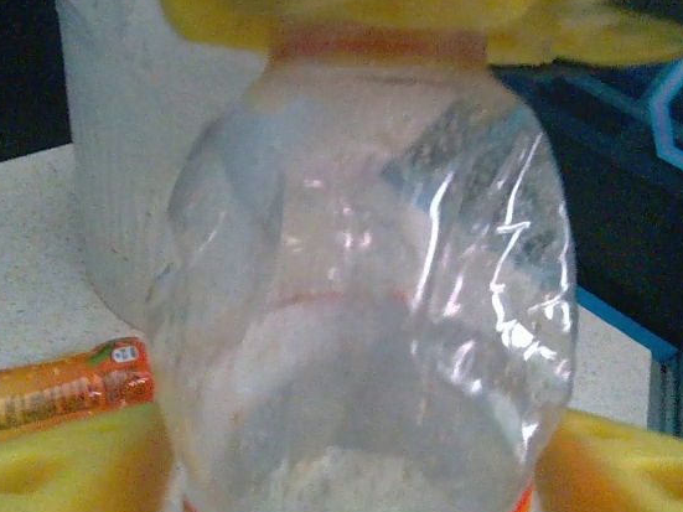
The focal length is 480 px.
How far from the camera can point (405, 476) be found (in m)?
0.065

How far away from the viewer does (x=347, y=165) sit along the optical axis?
7.5 cm

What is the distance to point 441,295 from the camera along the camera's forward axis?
6.9cm

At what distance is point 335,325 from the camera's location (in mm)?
68

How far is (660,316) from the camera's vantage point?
66.2cm

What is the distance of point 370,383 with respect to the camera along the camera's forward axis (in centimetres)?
6.5

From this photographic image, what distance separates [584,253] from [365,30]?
70.1 cm

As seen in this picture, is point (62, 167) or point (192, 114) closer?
point (192, 114)

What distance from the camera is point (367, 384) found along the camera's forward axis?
2.58 inches

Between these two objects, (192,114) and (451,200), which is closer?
(451,200)

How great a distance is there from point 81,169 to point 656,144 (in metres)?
0.622

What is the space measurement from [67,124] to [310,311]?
582 millimetres

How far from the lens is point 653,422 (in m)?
0.532

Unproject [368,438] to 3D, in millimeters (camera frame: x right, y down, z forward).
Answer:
(4, 24, 65)

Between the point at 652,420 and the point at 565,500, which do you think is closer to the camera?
the point at 565,500

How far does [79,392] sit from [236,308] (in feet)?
0.913

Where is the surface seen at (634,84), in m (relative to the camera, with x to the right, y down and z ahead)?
(0.350, -0.205, 0.568)

